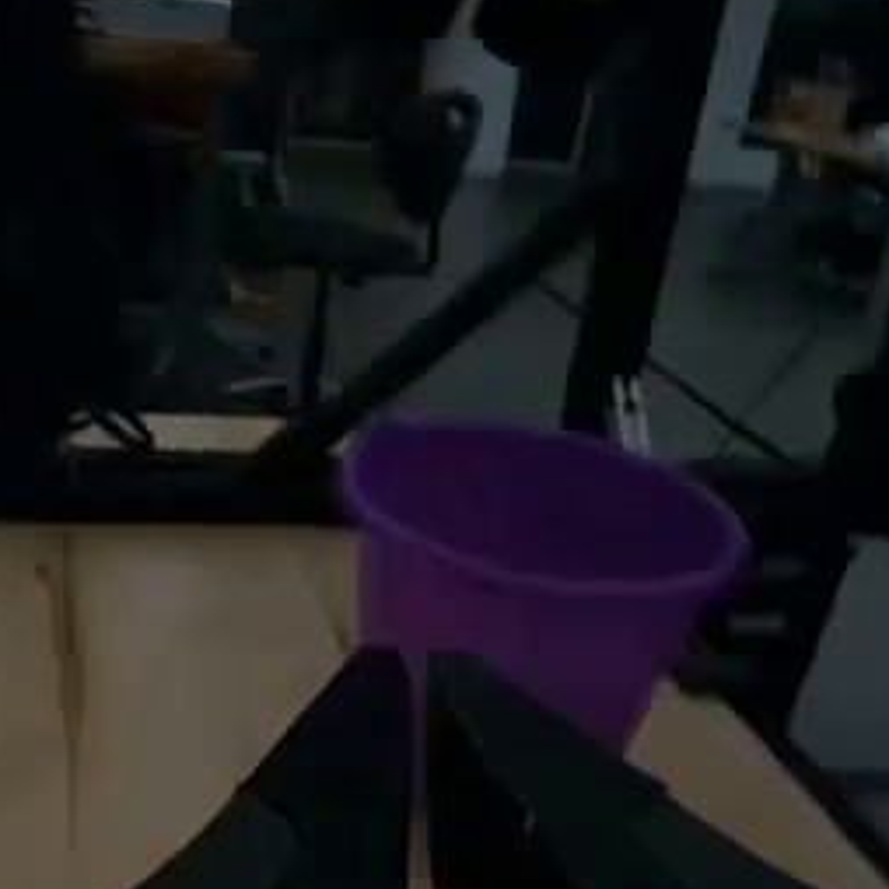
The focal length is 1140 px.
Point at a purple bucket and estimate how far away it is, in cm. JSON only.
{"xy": [621, 537], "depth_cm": 51.6}
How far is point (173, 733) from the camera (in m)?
0.51
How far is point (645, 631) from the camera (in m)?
0.41
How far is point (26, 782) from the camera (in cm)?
46.7
